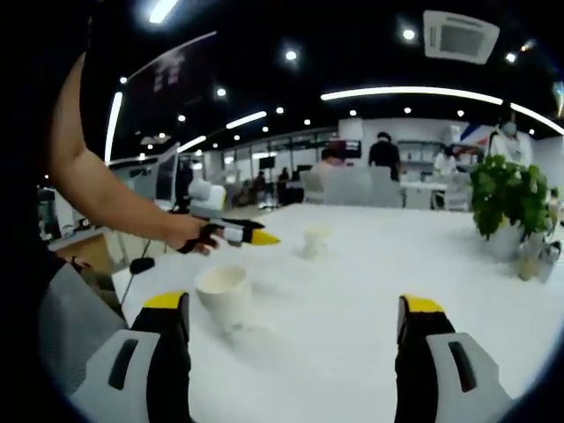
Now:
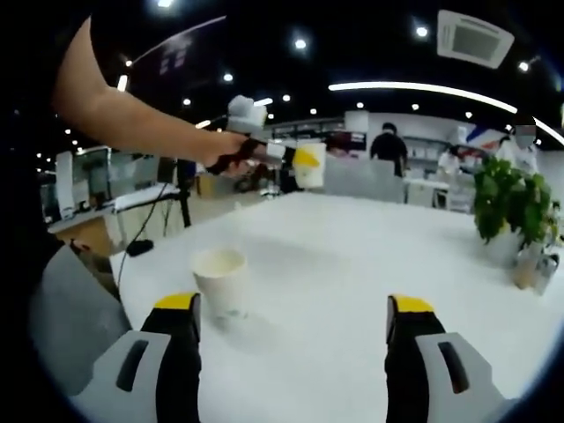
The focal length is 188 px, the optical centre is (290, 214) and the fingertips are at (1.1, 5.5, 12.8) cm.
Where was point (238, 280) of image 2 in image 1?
[241, 295]
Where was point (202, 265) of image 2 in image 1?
[205, 282]
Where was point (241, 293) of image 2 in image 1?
[245, 307]
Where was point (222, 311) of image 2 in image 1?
[227, 325]
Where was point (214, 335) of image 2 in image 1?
[220, 347]
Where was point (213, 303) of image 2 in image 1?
[218, 318]
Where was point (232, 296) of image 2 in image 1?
[237, 311]
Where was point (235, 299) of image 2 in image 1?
[239, 313]
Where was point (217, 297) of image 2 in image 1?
[221, 312]
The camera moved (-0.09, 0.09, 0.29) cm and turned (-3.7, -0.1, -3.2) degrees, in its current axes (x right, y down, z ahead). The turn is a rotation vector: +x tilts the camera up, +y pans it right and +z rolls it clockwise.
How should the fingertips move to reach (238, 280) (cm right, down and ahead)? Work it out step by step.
Match in image 1: (241, 295)
Lens distortion: small
Without the rotation = (241, 295) rotated by (3.7, 0.1, 3.2) degrees = (239, 278)
Shift in y = 278 - 280 = -2 px, too small to triangulate
Depth ≈ 20.4 cm
Right of the camera ≈ -6.2 cm
Down from the camera ≈ 7.7 cm
From the fingertips = (right, down, depth) - fingertips = (-6.2, 7.7, 20.4) - (1.1, 5.5, 12.8) = (-7.3, 2.2, 7.6) cm
Is that point where the fingertips would close? no
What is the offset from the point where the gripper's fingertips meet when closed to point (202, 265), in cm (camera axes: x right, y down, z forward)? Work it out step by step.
Match in image 1: (205, 282)
Lens distortion: too large to triangulate
Depth ≈ 22.3 cm
Right of the camera ≈ -11.8 cm
Down from the camera ≈ 6.8 cm
From the fingertips = (right, down, depth) - fingertips = (-11.8, 6.8, 22.3) - (1.1, 5.5, 12.8) = (-12.9, 1.3, 9.5) cm
Is that point where the fingertips would close? no
